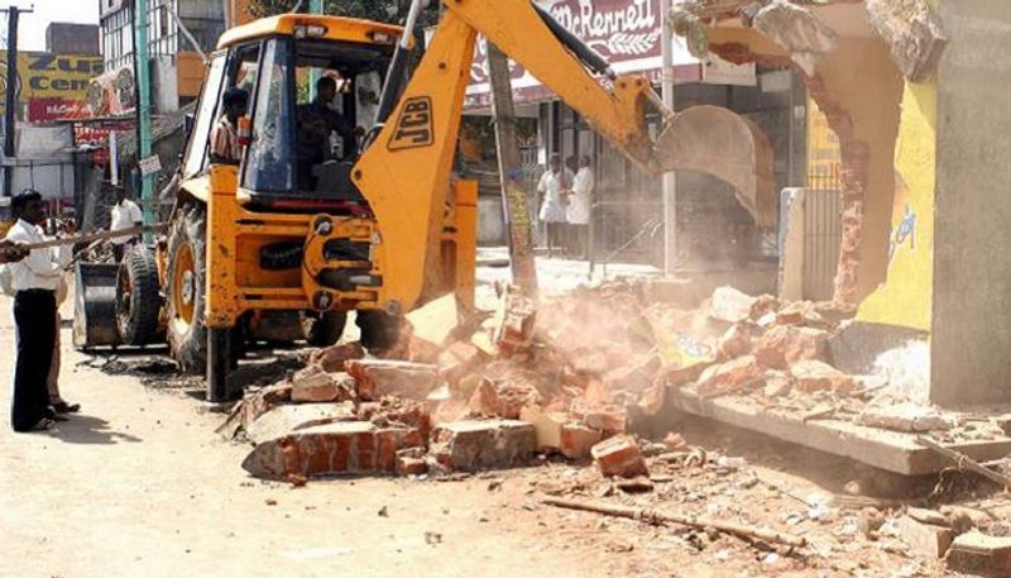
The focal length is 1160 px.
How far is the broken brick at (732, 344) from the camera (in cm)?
786.7
